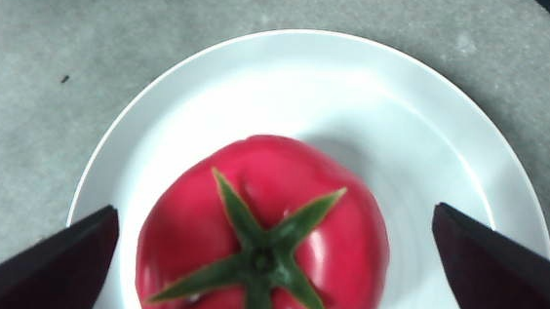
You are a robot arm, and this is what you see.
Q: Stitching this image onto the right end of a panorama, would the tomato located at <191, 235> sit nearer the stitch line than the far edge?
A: yes
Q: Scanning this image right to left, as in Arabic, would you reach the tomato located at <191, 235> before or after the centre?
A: after
